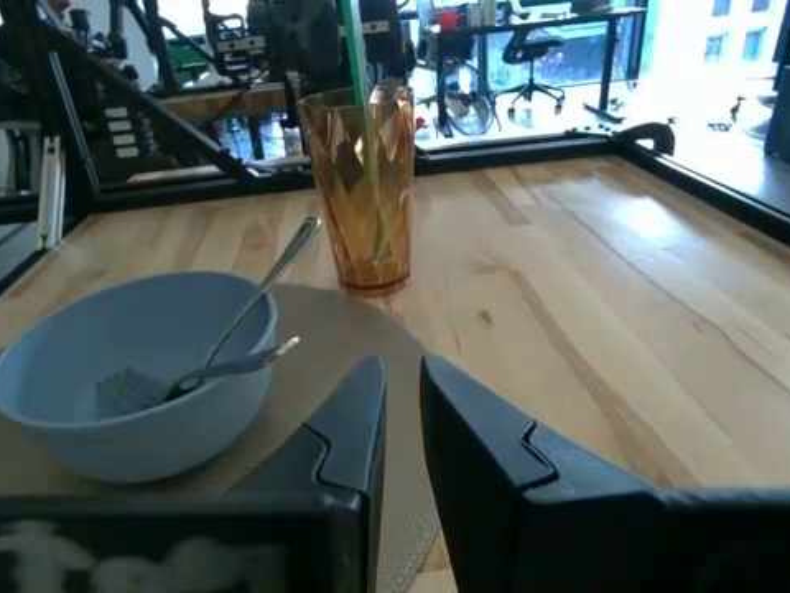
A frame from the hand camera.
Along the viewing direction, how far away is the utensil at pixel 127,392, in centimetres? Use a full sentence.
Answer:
The utensil at pixel 127,392 is at a depth of 33.9 cm.
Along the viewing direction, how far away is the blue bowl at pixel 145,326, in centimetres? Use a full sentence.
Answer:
The blue bowl at pixel 145,326 is at a depth of 35.5 cm.
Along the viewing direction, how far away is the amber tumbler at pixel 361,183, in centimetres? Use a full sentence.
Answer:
The amber tumbler at pixel 361,183 is at a depth of 40.0 cm.
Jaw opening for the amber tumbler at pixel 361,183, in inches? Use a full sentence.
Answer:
The amber tumbler at pixel 361,183 is roughly 2.8 in across.
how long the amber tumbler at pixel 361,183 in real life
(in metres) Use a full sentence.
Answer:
The physical length of the amber tumbler at pixel 361,183 comes to roughly 0.152 m.
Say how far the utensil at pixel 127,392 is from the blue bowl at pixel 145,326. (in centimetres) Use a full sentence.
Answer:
The estimated distance from the blue bowl at pixel 145,326 to the utensil at pixel 127,392 is 4.4 cm.
